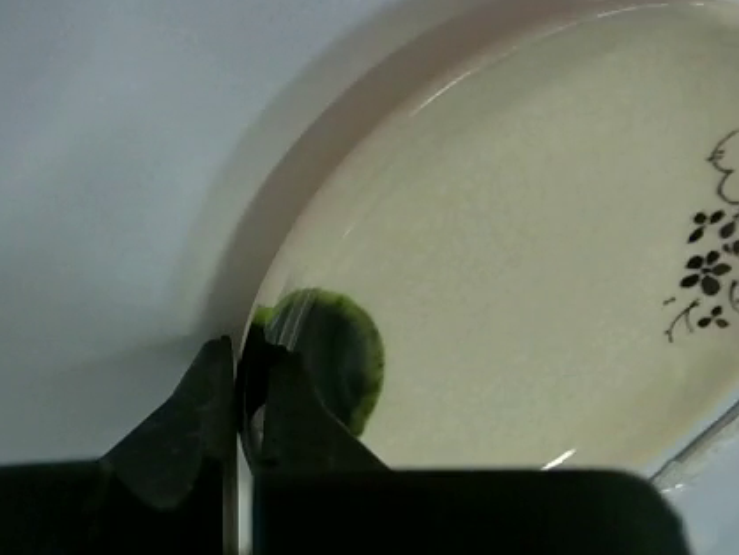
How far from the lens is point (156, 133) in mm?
115

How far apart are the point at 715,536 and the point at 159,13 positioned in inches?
13.74

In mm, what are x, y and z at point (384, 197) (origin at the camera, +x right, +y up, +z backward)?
(3, 17, -144)

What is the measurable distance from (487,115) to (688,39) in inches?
1.85

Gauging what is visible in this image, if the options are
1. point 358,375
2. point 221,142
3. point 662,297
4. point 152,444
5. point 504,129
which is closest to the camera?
point 152,444

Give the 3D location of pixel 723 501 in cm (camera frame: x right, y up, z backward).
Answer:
(15.4, -9.8, -31.8)

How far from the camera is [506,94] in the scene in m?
0.14

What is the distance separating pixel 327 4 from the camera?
0.381 feet

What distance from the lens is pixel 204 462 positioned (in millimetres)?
84

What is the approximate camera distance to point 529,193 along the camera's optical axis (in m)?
0.16

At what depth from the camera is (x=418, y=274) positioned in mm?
160

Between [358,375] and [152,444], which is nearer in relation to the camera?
[152,444]

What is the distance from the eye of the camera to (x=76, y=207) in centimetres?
11.5

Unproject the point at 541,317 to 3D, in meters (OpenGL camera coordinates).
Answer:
(0.045, -0.010, -0.187)

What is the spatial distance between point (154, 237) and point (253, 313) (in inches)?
1.04

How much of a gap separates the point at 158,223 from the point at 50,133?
0.03 metres

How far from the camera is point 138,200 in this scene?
120 mm

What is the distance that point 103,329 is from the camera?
0.428 ft

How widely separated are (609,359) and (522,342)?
34 millimetres

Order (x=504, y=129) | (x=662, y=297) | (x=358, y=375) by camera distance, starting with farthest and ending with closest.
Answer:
(x=662, y=297), (x=358, y=375), (x=504, y=129)

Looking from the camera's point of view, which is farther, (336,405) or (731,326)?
(731,326)

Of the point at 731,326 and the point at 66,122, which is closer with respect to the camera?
the point at 66,122

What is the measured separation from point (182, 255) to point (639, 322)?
0.439 ft
